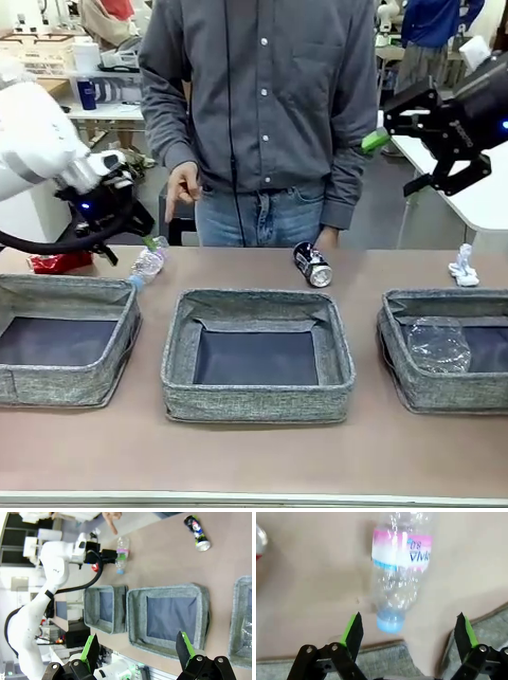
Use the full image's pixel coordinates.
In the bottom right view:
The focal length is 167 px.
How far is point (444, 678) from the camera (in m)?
0.307
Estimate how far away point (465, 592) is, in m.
0.265
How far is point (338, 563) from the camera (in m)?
0.174
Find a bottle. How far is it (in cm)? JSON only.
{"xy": [400, 552], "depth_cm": 14.1}
